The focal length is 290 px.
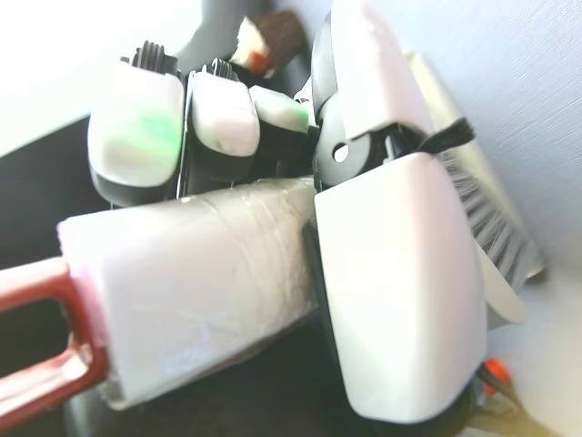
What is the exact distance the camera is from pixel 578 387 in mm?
204

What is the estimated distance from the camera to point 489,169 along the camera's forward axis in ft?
0.62

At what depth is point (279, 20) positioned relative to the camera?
332 mm

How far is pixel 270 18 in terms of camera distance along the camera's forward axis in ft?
1.08

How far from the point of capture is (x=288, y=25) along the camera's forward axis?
1.097ft
